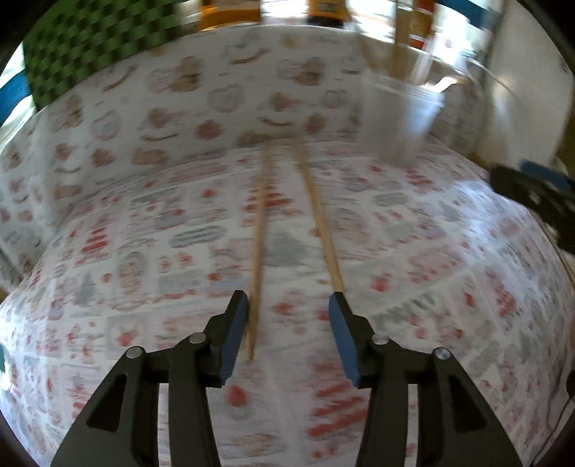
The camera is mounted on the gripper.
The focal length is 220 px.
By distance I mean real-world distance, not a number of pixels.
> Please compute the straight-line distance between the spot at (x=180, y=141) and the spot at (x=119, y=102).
0.088 meters
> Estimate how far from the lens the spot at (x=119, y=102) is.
It's about 0.138 meters away.
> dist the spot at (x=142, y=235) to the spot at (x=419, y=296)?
About 0.222 meters apart.
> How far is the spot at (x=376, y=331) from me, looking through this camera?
The camera is 0.117 meters from the spot at (x=376, y=331).
